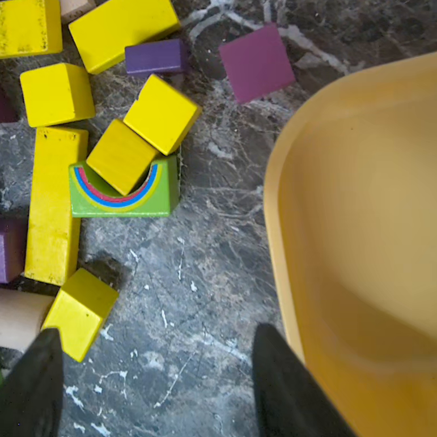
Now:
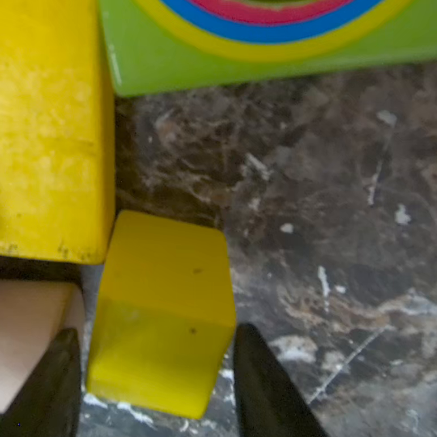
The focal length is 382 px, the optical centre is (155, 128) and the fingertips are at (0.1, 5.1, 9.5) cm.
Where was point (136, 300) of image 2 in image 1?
[72, 302]
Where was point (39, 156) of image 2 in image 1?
[48, 236]
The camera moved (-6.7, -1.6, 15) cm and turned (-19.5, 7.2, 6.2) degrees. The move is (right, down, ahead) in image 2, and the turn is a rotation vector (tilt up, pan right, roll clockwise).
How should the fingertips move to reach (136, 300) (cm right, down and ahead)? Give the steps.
In image 1: (72, 302)
Lens distortion: small, but non-square pixels can throw off triangulation
Depth by eye ≈ 8.2 cm
Right of the camera ≈ -0.4 cm
Down from the camera ≈ 3.4 cm
From the fingertips = (right, down, depth) − fingertips = (-0.4, 3.4, 8.2) − (0.1, 5.1, 9.5) = (-0.5, -1.7, -1.3) cm
If I closed now, would that point be between the fingertips? no
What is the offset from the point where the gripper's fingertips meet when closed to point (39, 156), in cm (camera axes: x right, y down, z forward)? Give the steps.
In image 1: (48, 236)
Lens distortion: small, but non-square pixels can throw off triangulation
Depth by eye ≈ 8.5 cm
Right of the camera = (x − centre x) × depth / focal length = (39 − 155) × 8.5 / 382 = -2.6 cm
Down from the camera = (y − centre y) × depth / focal length = (156 − 128) × 8.5 / 382 = 0.6 cm
From the fingertips = (right, down, depth) − fingertips = (-2.6, 0.6, 8.5) − (0.1, 5.1, 9.5) = (-2.7, -4.5, -1.0) cm
If I closed now, would that point be between the fingertips? no
